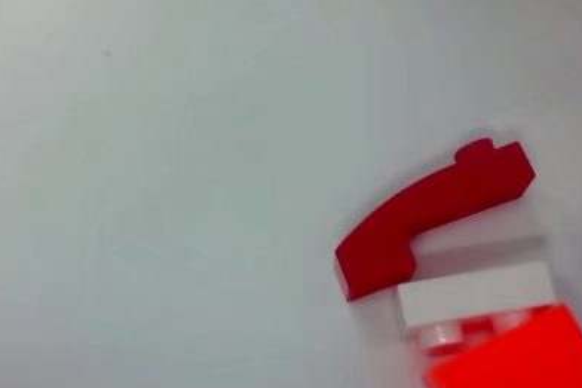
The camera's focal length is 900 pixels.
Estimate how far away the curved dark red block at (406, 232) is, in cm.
19.8
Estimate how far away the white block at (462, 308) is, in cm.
18.9
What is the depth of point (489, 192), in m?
0.199
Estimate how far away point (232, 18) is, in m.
0.232
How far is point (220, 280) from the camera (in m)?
0.213
